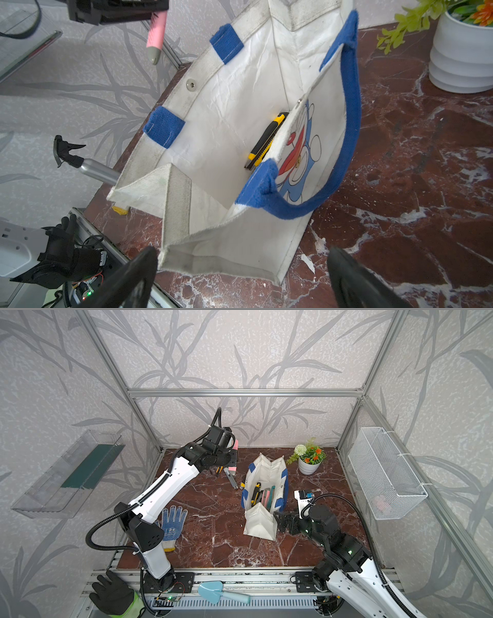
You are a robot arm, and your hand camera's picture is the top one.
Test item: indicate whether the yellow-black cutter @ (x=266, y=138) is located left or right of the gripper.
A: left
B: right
B
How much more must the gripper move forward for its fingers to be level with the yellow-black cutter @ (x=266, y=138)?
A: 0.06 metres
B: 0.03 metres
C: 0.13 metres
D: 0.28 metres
D
